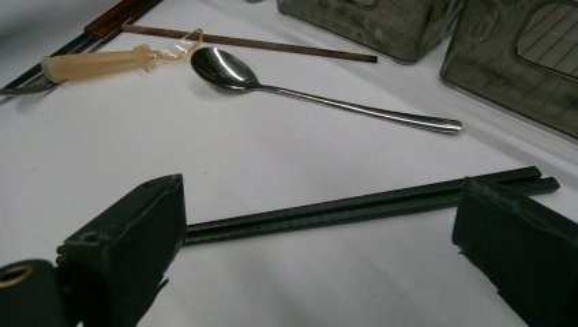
please estimate depth for the point at <348, 299>
Reply in plain English.
Roughly 12.0 centimetres from the viewpoint.
Which is the more faraway one, the point at <449, 111> or the point at <146, 190>? Reply in plain English.
That's the point at <449, 111>.
how far away is the point at <266, 75> from the camera in this shot
Reply in plain English.
That's 21.9 centimetres.
How far would I have to move to get from the point at <348, 299> to the point at <235, 235> in a straight line? Reply in plain English.
approx 5.8 centimetres
